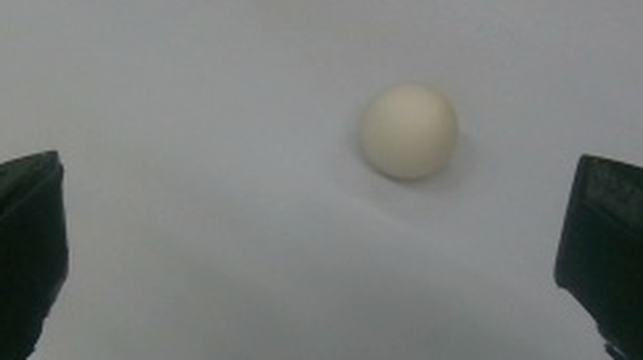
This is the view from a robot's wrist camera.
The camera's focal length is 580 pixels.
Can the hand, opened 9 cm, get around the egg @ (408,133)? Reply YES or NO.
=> YES
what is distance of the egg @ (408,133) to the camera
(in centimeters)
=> 22.7 cm
